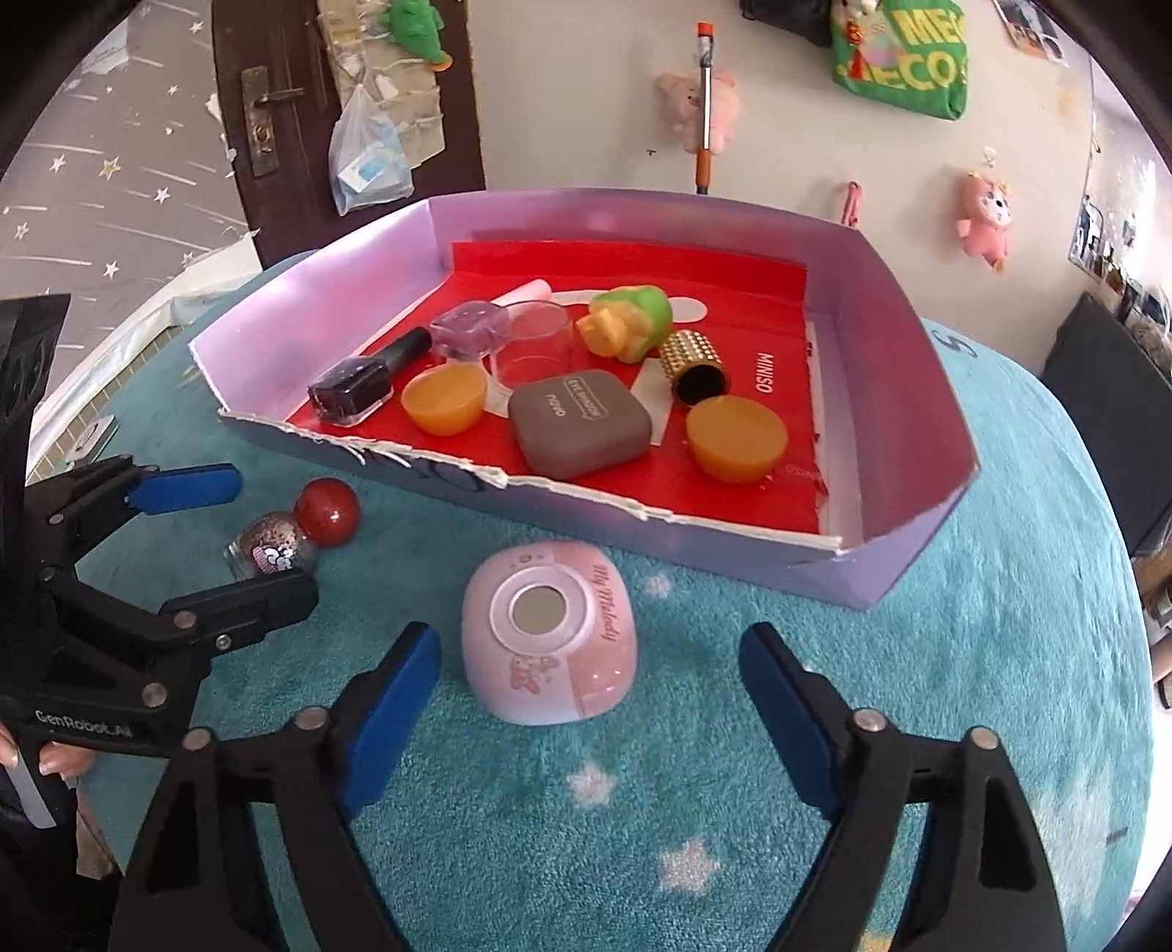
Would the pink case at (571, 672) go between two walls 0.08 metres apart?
Yes.
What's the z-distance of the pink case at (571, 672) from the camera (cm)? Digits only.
9.7
